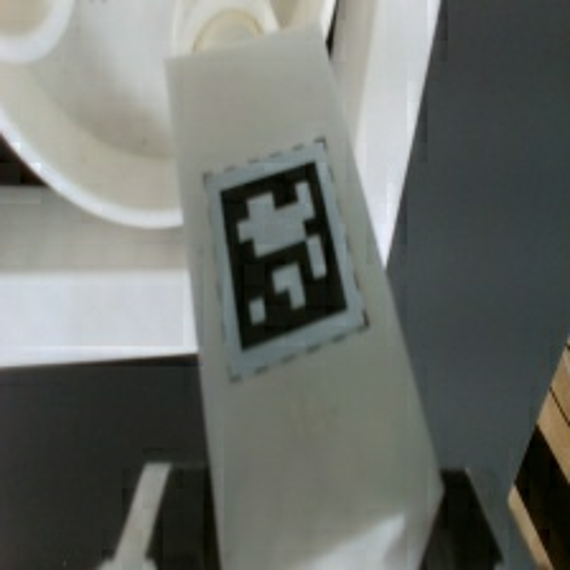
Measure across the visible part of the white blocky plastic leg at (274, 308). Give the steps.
Physical size ≈ 3.6 cm
Opposite edges: (196, 317), (391, 295)
Size in pixels = √((391 - 196)² + (317 - 295)²) = 196 px
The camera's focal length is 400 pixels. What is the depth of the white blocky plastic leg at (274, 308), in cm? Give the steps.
Depth = focal length × physical size / size in pixels = 400 × 3.6 / 196 = 7.3 cm
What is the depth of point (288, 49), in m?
0.09
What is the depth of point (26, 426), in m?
0.17
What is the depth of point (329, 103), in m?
0.09
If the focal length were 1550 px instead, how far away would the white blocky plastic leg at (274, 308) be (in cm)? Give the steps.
Depth = focal length × physical size / size in pixels = 1550 × 3.6 / 196 = 28.5 cm
